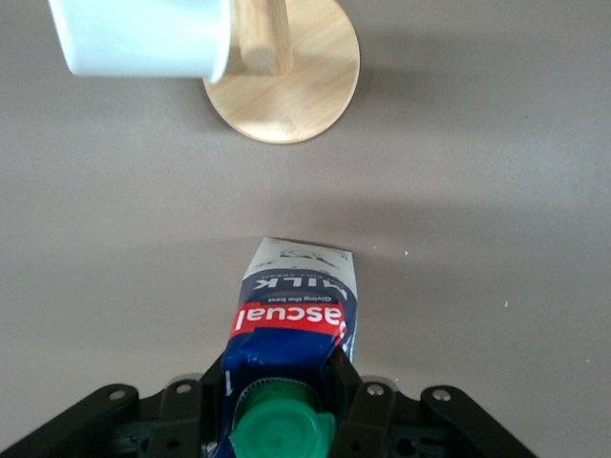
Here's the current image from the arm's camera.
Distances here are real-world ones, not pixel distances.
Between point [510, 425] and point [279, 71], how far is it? Roughly 15.1 in
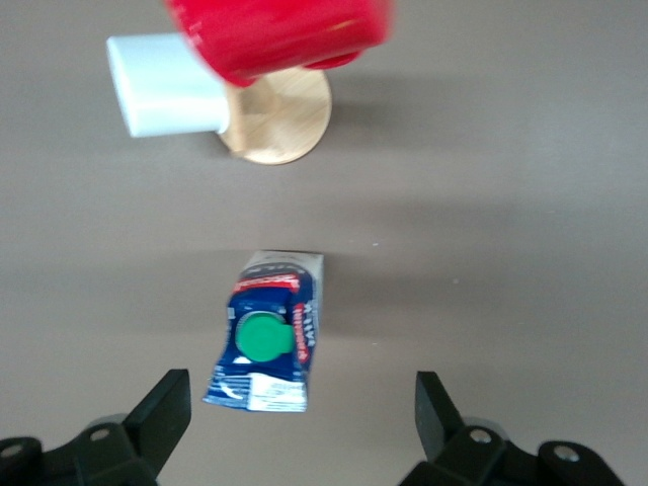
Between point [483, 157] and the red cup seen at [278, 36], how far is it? Roughly 13.5 in
